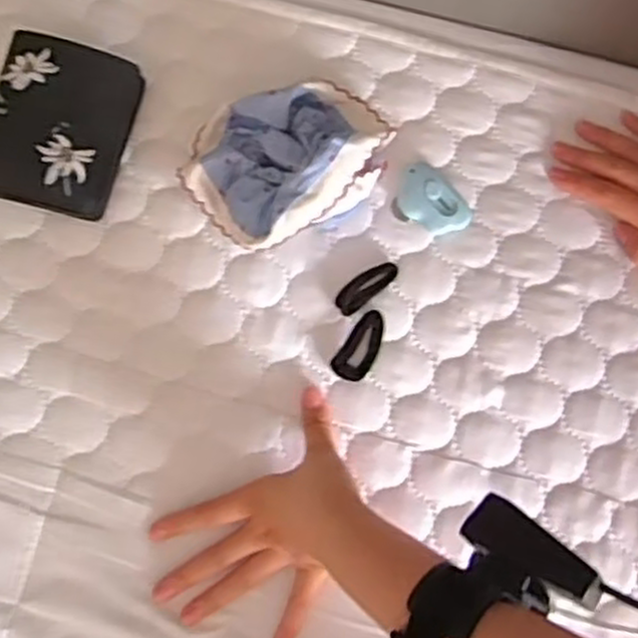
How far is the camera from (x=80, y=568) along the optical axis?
1.626ft

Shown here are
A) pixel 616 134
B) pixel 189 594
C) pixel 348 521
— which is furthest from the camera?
pixel 616 134

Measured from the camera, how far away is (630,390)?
0.50 m

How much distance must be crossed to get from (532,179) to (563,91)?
69 mm

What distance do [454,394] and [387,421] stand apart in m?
0.05

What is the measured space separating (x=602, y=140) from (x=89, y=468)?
0.41 m

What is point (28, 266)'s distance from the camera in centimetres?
54.3

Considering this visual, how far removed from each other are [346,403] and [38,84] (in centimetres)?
29.2

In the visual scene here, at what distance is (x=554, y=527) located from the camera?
0.49 metres

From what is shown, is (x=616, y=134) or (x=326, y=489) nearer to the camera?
(x=326, y=489)

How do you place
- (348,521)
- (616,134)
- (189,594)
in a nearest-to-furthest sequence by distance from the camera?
(348,521) < (189,594) < (616,134)

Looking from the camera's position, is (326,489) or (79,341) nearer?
(326,489)

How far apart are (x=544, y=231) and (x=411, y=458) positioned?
0.586 feet

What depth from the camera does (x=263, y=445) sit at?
1.678 feet

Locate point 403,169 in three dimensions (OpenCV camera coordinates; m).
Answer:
(0.059, -0.103, 0.543)

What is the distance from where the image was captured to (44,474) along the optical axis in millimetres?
512

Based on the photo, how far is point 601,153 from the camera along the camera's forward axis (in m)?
0.53

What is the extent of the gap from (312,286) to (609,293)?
0.652 feet

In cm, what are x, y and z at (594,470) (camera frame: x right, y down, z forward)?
(17.7, 9.8, 49.5)

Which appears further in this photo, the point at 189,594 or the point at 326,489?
the point at 189,594

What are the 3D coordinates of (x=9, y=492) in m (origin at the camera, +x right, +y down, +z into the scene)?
(-0.197, 0.111, 0.509)

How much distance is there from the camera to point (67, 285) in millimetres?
540

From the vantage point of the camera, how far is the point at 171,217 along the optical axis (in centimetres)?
54.5
